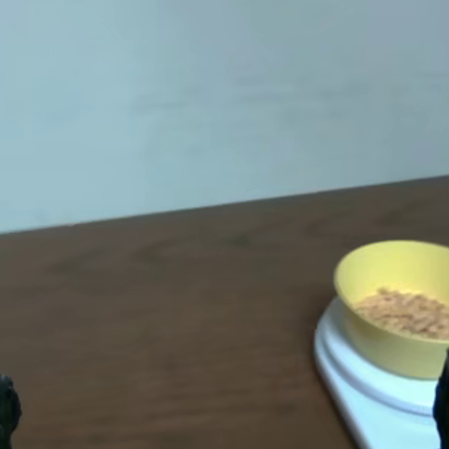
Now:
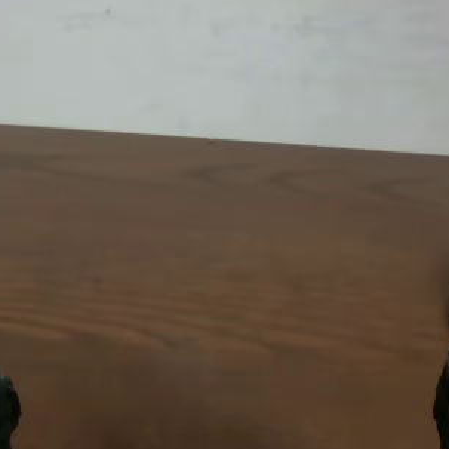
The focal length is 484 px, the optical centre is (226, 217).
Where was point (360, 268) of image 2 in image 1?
[230, 330]
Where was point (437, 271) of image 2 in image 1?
[299, 315]
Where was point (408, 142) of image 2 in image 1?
[261, 190]
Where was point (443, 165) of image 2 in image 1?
[295, 205]
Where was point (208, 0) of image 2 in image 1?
[40, 95]
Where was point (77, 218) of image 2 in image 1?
out of view
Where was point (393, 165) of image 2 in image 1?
[251, 215]
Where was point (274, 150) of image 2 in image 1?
[138, 222]
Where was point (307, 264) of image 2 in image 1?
[179, 339]
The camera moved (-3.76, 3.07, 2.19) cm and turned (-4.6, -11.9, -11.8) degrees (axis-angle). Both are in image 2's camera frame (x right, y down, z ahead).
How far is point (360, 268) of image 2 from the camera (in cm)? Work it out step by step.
Match in image 1: (230, 330)
Lens distortion: small
Without the rotation = (230, 330) rotated by (4.6, 11.9, 11.8) degrees = (311, 300)
Shift in x = 311 - 360 = -49 px
Pixels from centre = 311 - 226 = 85 px
Depth = (focal length * move right - pixels from centre * move ahead) / shift = (484 * (-3.76) - 85 * 2.19) / (-49) = (-1819.84 - 186.15) / (-49) = -2005.99 / (-49) = 40.9 cm
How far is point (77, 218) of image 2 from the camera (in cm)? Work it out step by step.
Match in image 1: out of view, so can't triangulate
Depth ≈ 43.5 cm
